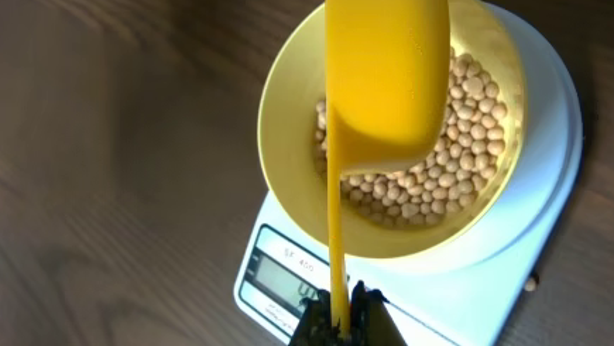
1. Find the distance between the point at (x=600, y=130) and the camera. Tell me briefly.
0.215 m, roughly.
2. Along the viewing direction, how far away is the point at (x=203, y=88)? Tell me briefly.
0.355 m.
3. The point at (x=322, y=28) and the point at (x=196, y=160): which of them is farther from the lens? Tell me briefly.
The point at (x=196, y=160), by depth.
